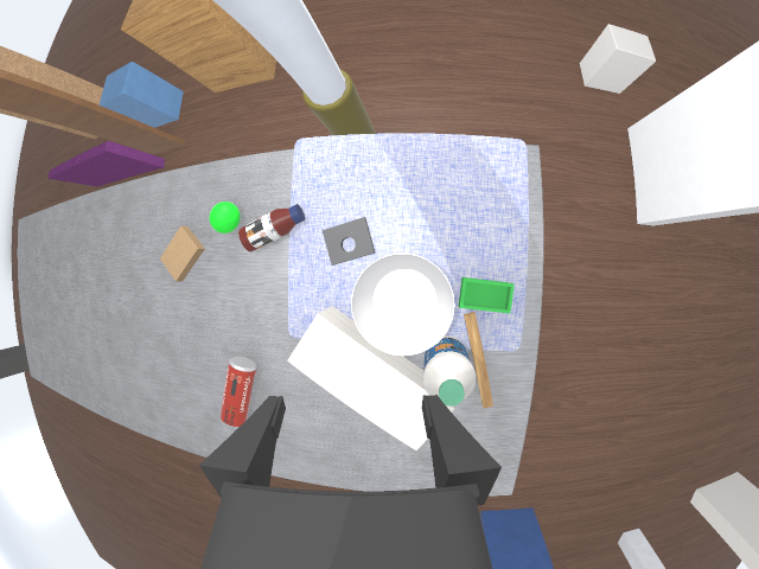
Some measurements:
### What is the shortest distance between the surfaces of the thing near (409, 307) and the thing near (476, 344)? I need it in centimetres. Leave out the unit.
3

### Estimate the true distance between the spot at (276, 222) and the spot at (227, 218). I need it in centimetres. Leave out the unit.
10

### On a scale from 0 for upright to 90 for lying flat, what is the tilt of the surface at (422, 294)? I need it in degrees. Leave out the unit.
90

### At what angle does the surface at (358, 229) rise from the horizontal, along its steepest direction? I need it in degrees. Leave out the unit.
0

